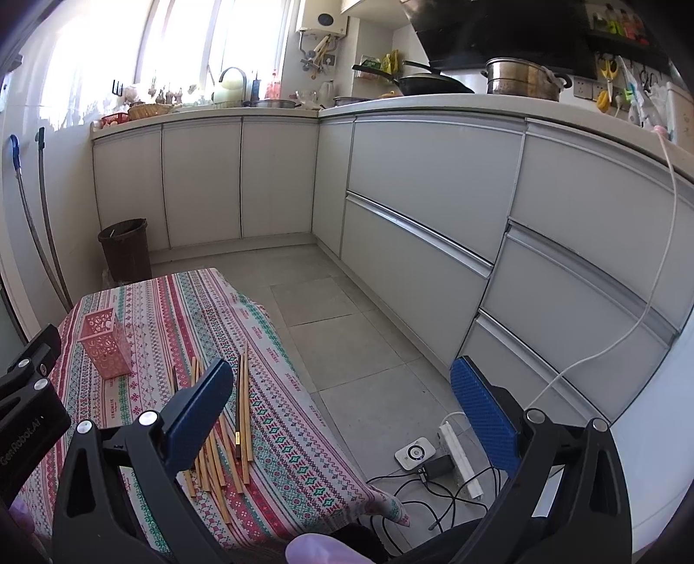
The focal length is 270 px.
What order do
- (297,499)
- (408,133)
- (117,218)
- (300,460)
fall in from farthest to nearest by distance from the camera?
(117,218) > (408,133) > (300,460) > (297,499)

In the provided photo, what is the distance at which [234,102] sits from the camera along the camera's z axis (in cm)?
122.7

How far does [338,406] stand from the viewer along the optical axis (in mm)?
643

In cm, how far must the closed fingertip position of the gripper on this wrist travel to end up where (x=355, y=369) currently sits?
66.4

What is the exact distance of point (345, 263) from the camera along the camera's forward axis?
1.18m

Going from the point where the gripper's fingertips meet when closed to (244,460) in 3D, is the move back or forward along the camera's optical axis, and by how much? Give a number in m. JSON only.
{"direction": "forward", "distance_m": 0.134}

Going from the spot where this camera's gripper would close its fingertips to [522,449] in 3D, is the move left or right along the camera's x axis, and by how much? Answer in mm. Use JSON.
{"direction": "right", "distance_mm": 53}

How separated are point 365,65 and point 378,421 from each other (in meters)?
1.75

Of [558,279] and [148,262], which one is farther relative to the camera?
[148,262]

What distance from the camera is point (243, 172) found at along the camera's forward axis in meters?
1.15

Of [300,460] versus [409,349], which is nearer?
[300,460]

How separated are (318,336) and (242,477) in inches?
25.15

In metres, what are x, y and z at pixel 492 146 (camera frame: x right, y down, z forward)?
(0.311, -0.290, 0.434)

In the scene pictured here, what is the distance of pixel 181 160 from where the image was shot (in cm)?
97.8

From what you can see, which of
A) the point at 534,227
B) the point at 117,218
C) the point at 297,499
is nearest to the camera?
the point at 297,499

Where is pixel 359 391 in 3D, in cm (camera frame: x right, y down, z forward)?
(4.6, 28.6, 68.9)

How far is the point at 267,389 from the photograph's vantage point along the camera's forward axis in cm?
37.5

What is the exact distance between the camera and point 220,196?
116.2 cm

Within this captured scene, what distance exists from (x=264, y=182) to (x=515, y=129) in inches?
44.97

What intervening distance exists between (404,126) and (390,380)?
2.435 feet

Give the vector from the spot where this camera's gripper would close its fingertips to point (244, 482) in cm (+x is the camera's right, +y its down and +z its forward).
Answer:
(-11.6, 19.3, 10.8)

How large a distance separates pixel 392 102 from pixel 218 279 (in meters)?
0.71

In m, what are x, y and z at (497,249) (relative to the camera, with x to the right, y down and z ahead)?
(0.324, -0.078, 0.488)

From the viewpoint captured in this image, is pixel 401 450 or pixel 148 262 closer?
pixel 401 450

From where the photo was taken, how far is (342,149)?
102.5cm

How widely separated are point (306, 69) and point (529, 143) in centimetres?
170.2

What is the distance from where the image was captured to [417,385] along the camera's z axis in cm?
71.9
